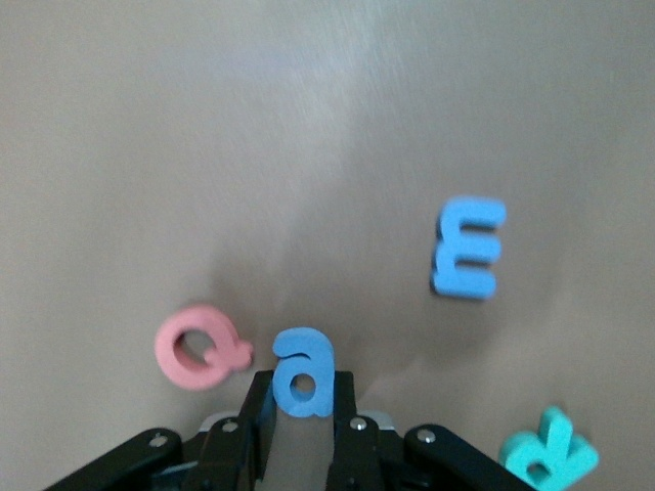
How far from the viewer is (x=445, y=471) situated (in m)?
0.095

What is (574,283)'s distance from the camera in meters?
0.158

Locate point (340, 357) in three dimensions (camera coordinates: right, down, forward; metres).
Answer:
(0.004, 0.046, 0.163)

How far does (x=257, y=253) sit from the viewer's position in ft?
0.527

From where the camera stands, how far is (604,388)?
16.1cm

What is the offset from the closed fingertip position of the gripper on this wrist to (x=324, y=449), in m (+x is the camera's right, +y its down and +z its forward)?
(0.009, 0.026, 0.003)

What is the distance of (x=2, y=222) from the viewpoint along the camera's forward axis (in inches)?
6.42

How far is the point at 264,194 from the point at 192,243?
0.117ft

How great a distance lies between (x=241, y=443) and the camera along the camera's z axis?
108mm

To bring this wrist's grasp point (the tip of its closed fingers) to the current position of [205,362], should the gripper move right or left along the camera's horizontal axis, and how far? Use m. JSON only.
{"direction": "left", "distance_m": 0.041}

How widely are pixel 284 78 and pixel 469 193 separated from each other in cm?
8.6

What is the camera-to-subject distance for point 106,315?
0.165 m

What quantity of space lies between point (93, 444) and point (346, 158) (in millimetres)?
163

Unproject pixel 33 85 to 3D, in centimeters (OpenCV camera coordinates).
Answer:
(-11.9, -6.5, 15.8)

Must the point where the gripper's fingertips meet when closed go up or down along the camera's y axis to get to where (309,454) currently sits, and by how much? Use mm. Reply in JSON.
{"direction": "down", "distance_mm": 28}

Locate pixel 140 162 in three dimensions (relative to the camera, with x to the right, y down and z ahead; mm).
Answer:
(-76, -34, 159)

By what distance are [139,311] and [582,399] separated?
187 mm

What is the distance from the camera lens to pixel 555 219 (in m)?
0.156

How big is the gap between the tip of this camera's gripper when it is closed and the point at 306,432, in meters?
0.019

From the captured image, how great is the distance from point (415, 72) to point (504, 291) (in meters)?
0.093

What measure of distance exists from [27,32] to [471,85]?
17.6cm

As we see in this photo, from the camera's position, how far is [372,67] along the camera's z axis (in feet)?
0.502
